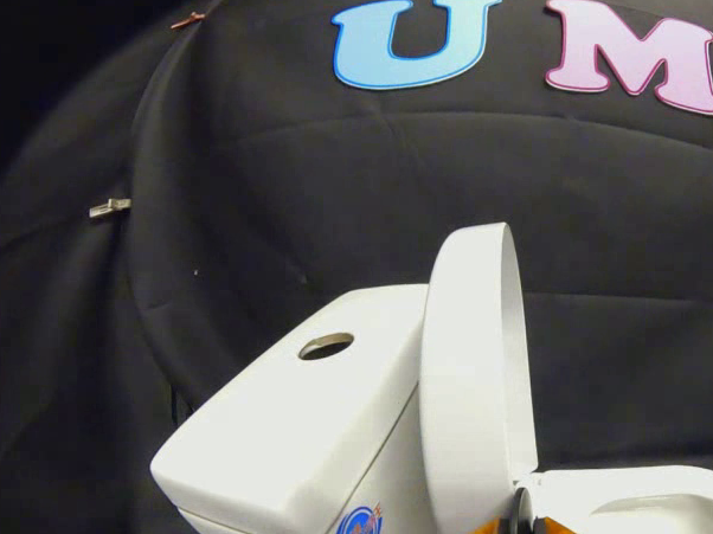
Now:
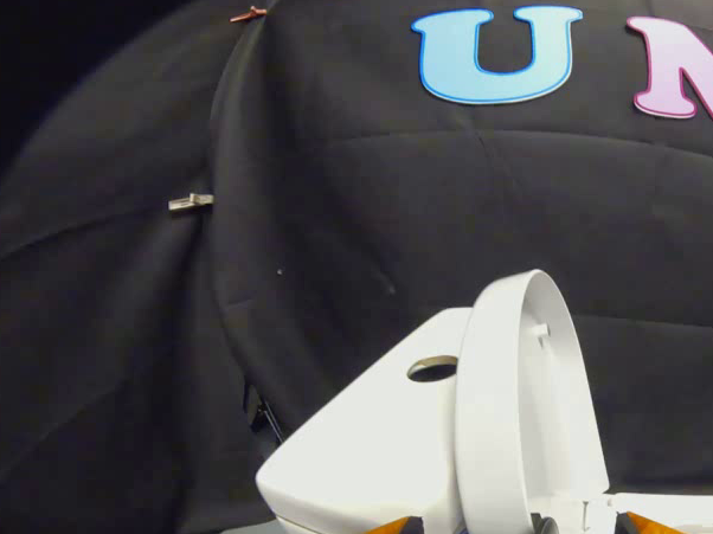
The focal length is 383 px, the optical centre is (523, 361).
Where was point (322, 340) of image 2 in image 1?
[242, 339]
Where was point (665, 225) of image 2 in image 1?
[575, 198]
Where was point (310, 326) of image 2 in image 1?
[230, 325]
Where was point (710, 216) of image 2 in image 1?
[622, 186]
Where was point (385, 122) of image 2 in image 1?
[297, 113]
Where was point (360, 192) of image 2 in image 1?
[272, 184]
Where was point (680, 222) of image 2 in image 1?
[591, 193]
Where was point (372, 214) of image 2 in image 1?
[283, 206]
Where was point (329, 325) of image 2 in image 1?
[248, 322]
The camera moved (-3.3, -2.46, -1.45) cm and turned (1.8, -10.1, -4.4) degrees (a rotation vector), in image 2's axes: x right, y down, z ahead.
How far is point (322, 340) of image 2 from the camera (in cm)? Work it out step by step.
Match in image 1: (242, 339)
Lens distortion: too large to triangulate
Depth by eye: about 90.7 cm
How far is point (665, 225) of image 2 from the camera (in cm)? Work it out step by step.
Match in image 1: (575, 198)
Lens distortion: too large to triangulate
Depth by eye: about 67.9 cm
